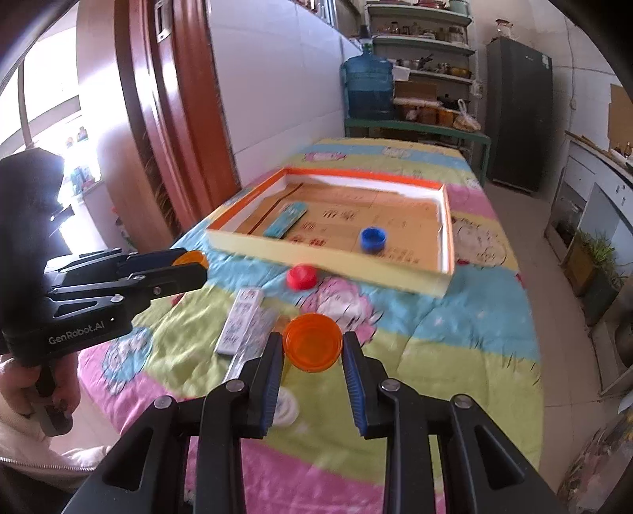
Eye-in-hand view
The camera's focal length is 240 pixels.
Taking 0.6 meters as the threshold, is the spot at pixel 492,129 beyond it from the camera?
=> Yes.
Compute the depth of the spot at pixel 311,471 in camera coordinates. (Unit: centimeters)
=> 12.4 centimeters.
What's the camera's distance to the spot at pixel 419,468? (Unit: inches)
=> 1.6 inches.
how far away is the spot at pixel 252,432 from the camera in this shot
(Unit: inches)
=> 2.6 inches.
